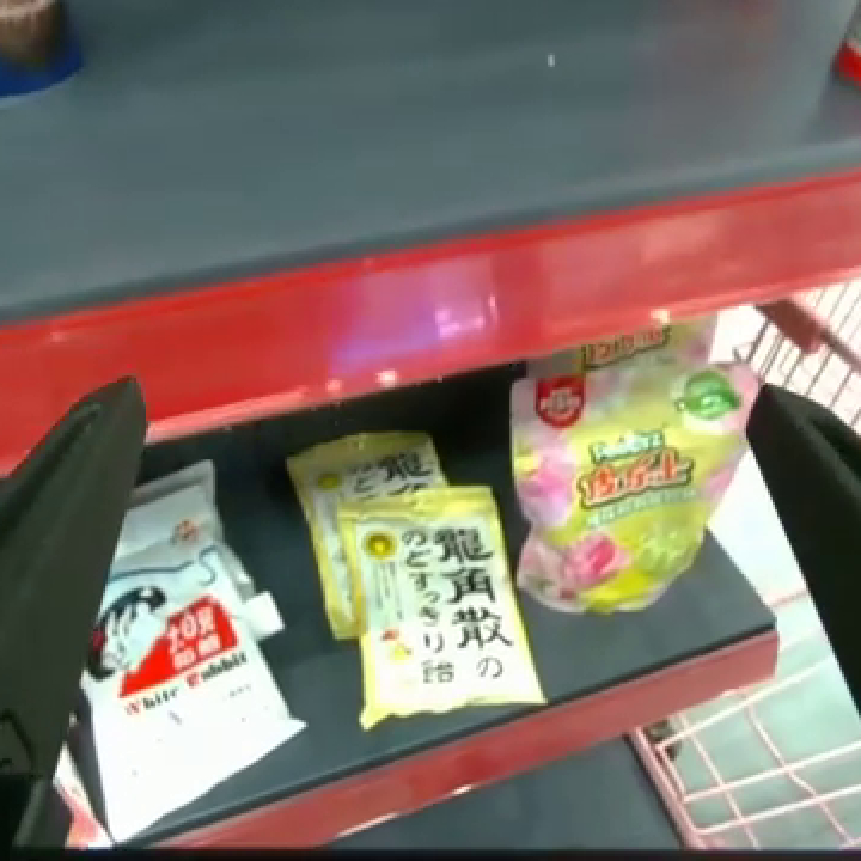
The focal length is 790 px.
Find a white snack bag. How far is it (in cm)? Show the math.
Pixel: (190, 709)
Edges: (89, 712), (255, 645)
Size in pixels = √((255 - 89)² + (712 - 645)²) = 179 px
Physical size ≈ 11.7 cm
Depth = focal length · physical size / size in pixels = 790 · 11.7 / 179 = 51.6 cm
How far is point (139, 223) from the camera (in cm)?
24.5
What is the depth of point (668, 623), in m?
0.614
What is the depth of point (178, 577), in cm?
58.0
